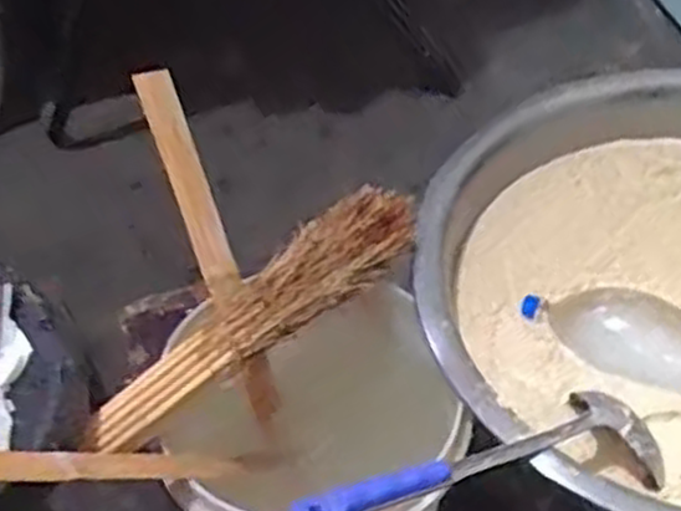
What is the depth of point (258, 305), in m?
0.73
